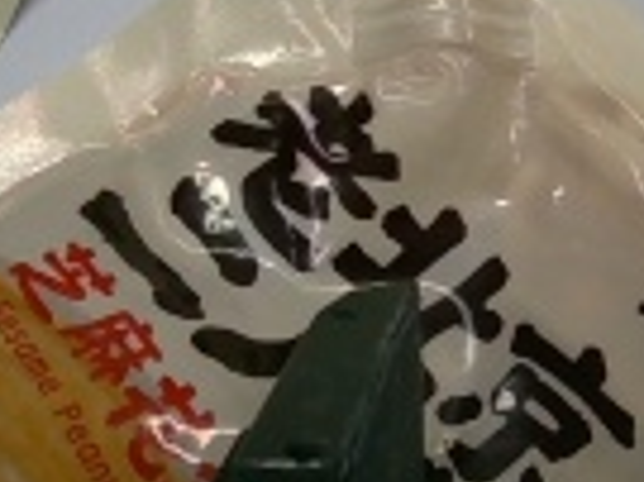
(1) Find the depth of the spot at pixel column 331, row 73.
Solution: 0.129 m
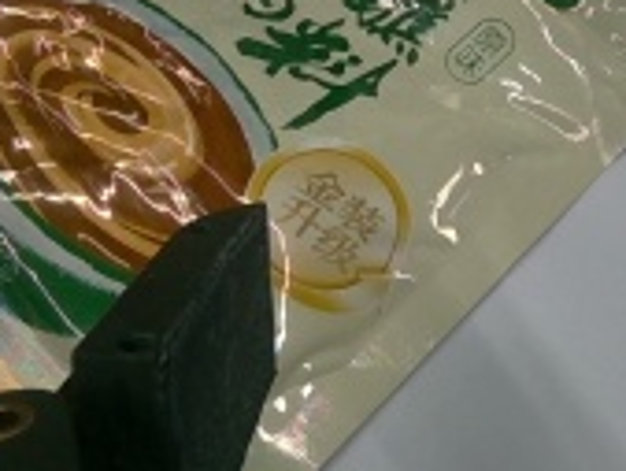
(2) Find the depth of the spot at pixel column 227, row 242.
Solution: 0.088 m
